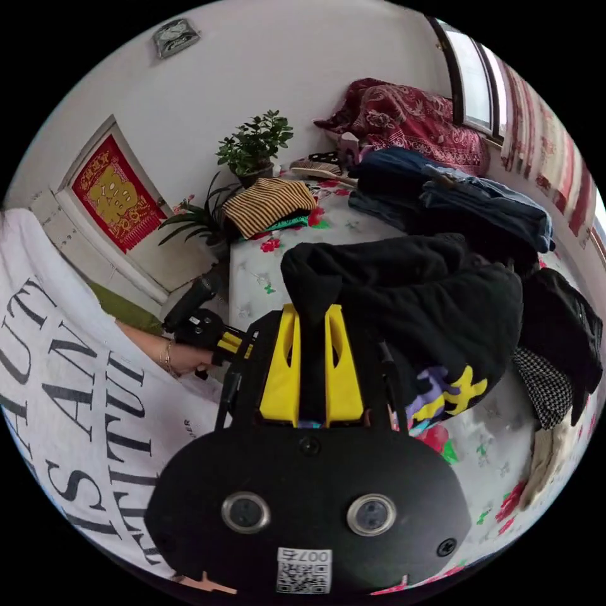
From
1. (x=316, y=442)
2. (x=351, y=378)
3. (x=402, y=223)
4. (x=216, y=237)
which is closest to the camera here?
(x=316, y=442)

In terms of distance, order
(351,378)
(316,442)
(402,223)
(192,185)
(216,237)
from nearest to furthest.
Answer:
1. (316,442)
2. (351,378)
3. (402,223)
4. (192,185)
5. (216,237)

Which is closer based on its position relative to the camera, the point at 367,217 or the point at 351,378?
the point at 351,378

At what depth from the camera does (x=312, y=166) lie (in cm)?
86.7

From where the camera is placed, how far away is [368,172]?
1.714ft

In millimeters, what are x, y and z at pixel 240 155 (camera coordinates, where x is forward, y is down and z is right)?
(638, -745, -310)

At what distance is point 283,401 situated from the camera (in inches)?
2.48

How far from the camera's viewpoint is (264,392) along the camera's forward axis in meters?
0.066

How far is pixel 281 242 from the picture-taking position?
634 millimetres

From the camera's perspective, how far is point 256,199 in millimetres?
620

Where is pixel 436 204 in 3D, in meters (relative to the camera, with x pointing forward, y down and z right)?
(0.335, -0.271, 0.343)

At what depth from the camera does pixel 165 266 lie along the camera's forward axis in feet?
4.833

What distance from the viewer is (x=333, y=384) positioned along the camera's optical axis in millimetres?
68

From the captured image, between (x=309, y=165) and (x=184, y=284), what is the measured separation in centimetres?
175.6

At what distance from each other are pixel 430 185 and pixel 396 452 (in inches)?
21.42

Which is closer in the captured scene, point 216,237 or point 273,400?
point 273,400

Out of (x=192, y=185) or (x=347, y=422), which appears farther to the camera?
(x=192, y=185)

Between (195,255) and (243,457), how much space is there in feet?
6.198

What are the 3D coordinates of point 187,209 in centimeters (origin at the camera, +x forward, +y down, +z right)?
(100.8, -72.7, -85.6)

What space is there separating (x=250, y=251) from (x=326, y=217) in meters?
0.334

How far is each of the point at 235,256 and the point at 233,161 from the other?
1.659ft

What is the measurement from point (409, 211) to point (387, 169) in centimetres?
17.1

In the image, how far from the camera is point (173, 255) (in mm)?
1420
